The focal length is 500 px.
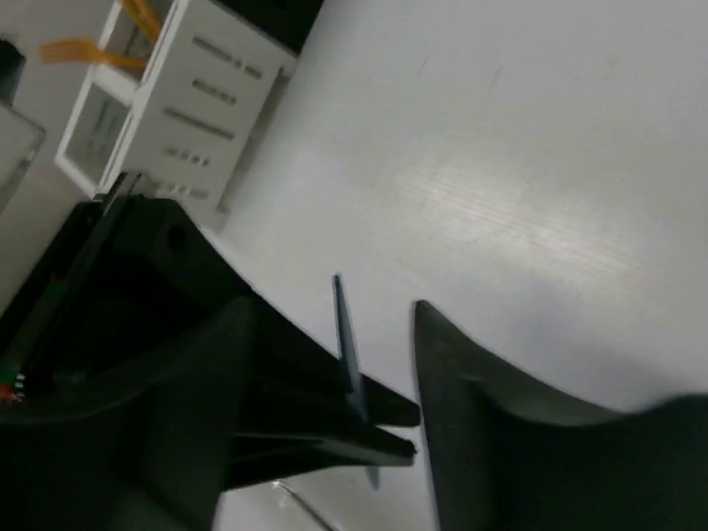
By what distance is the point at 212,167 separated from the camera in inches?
18.19

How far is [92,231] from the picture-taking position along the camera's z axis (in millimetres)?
138

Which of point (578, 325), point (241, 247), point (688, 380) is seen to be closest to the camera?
point (688, 380)

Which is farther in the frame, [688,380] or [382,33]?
[382,33]

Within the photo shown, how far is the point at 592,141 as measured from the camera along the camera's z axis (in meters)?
0.329

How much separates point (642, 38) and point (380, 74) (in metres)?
0.197

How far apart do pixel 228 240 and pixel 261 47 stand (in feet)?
0.614

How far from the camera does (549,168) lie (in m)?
0.343

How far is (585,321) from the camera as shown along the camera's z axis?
32.4 centimetres

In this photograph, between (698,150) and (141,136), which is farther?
(141,136)

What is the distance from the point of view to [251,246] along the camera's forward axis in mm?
487

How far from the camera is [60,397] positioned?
0.078 m

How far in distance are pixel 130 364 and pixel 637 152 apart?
1.072 ft

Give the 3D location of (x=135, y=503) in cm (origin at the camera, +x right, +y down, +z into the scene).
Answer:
(-3.2, 3.5, 7.4)

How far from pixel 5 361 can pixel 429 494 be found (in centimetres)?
32.3

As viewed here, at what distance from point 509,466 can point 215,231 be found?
19.09 inches

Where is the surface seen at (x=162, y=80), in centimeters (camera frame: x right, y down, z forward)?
(-15.1, -14.6, 38.5)

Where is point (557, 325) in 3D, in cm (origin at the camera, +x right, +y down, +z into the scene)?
(13.5, 4.0, 33.3)

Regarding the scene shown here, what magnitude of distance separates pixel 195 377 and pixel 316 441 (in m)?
0.079

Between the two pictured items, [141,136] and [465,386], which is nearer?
[465,386]

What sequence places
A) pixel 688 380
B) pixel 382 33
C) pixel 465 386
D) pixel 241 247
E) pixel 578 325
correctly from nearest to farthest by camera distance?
pixel 465 386
pixel 688 380
pixel 578 325
pixel 382 33
pixel 241 247

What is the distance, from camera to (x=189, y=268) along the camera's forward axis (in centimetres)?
14.4

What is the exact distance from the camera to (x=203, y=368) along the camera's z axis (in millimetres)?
105
